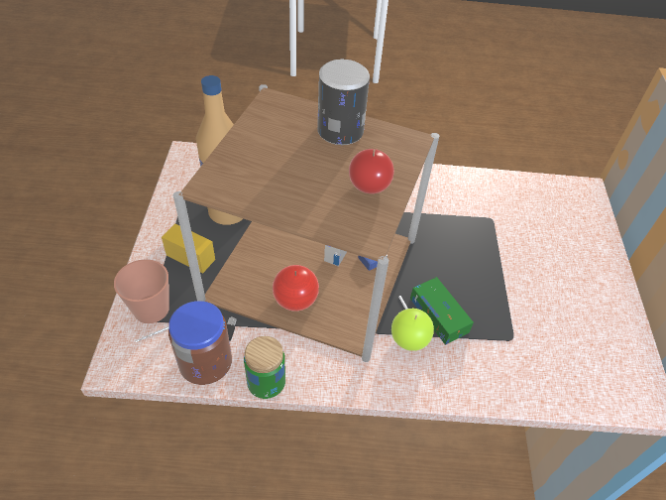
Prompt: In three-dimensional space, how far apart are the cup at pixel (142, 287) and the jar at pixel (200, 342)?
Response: About 22.7 cm

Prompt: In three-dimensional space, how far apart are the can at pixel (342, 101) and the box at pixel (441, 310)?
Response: About 39.5 cm

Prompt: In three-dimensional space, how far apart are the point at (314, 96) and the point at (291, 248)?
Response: About 165.9 cm

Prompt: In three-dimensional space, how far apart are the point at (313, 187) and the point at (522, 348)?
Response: About 47.0 cm

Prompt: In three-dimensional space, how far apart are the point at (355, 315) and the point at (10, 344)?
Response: About 126.0 cm

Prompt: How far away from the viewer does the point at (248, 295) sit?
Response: About 104.9 cm

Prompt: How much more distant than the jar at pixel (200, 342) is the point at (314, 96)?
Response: About 177.9 cm

